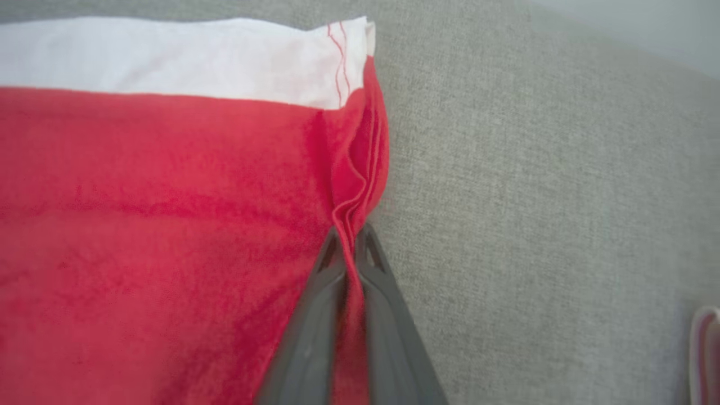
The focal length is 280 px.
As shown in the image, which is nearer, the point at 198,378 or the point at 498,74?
the point at 198,378

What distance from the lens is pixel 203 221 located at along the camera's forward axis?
9.6 cm

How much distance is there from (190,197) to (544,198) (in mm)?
131

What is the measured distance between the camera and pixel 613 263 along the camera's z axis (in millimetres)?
100

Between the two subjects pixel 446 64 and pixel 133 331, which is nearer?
pixel 133 331

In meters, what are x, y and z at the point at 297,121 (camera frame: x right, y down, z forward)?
(-0.024, -0.040, 0.107)

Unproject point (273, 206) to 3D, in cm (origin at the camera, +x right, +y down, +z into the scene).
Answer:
(-3.1, -0.6, 9.9)

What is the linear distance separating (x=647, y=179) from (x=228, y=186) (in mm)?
172

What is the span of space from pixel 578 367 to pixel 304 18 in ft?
0.570

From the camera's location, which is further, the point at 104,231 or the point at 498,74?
the point at 498,74

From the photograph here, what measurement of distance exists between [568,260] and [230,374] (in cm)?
12.4

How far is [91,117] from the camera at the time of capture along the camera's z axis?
0.100 m

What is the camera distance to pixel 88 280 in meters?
0.088

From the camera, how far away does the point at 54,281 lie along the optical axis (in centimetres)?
8.7

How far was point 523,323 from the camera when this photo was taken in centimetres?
9.4

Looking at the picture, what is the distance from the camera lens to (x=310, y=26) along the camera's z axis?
0.117 metres

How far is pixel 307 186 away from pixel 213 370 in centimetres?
6.9

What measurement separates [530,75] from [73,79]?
0.625 feet

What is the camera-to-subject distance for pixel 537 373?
0.092 m

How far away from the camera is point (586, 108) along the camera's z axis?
0.120 meters

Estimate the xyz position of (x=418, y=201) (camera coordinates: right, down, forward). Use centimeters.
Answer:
(2.1, -0.8, 9.8)
